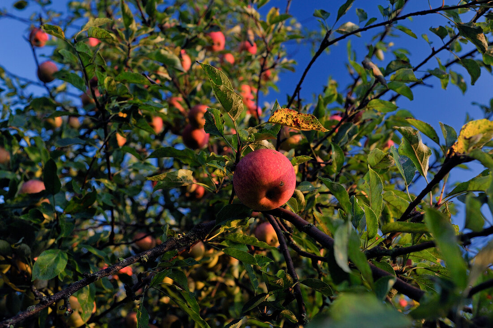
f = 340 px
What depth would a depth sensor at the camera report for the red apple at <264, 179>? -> I'd say 40.1cm.
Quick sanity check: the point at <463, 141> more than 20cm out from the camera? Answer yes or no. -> Yes.
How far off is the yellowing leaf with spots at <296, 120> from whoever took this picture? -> 40.3cm.
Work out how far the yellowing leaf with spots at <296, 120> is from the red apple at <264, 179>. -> They're about 8.1cm apart.
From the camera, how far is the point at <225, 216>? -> Depth: 44.0cm.
